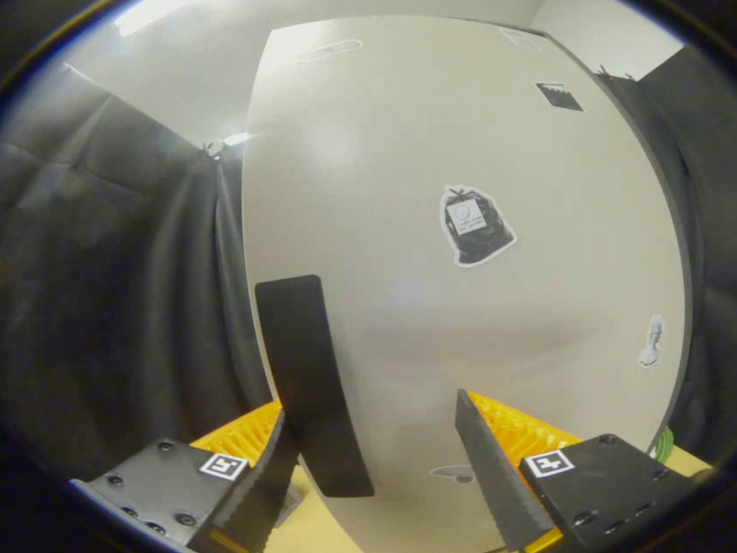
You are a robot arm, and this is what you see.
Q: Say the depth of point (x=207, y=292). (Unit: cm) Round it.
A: approx. 76cm
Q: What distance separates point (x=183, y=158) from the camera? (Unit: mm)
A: approx. 716mm
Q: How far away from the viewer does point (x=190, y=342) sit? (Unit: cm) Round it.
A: approx. 66cm
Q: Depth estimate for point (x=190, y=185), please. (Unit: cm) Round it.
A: approx. 75cm
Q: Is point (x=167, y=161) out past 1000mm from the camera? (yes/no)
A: no
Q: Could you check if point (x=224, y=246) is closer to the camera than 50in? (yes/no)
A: yes
